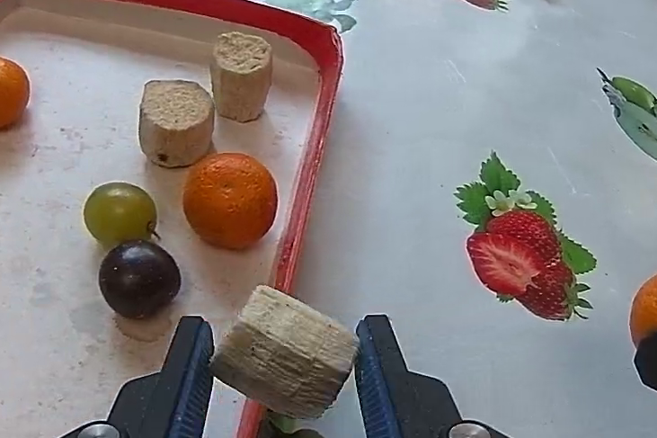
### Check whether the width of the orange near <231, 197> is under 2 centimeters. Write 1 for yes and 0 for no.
0

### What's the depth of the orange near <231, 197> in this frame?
19.9 centimeters

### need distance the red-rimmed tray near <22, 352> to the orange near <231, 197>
9.5 centimeters

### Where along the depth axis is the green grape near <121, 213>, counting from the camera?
19.5 centimeters

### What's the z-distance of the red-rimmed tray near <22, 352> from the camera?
17.5 centimeters

